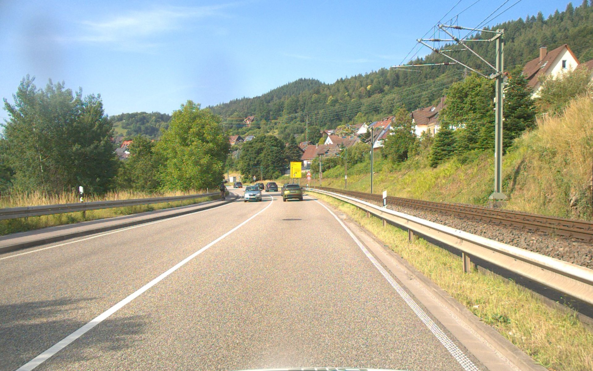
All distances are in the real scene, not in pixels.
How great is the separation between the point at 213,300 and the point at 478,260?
451cm

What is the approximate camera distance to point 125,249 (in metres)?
11.3

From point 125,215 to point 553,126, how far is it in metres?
18.3

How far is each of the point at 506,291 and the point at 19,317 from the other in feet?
19.1

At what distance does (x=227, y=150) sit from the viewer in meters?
63.8

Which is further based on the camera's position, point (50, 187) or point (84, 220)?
point (50, 187)

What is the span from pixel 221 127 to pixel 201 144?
5164mm

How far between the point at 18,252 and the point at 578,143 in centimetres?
1705

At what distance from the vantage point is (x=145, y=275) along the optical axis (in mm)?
8113

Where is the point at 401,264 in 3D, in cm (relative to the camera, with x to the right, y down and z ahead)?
(195, 151, 965)

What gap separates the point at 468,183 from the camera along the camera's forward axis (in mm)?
33746

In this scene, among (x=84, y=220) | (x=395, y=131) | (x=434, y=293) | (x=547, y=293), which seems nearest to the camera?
(x=547, y=293)

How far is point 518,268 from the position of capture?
5.84 m

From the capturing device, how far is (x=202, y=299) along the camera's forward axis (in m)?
6.48

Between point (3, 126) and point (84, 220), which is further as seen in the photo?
point (3, 126)

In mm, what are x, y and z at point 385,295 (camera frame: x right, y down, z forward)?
(1155, 1469, 6811)

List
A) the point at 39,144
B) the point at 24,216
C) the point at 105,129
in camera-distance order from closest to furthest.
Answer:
1. the point at 24,216
2. the point at 39,144
3. the point at 105,129

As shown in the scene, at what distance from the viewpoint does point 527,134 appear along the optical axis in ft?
104

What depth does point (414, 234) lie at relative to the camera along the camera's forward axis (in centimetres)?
1220

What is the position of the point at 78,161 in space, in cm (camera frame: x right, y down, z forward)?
(-2212, -202, 4951)

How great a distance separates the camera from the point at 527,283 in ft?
20.9

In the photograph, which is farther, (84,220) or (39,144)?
(39,144)

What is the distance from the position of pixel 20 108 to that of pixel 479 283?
52100 mm
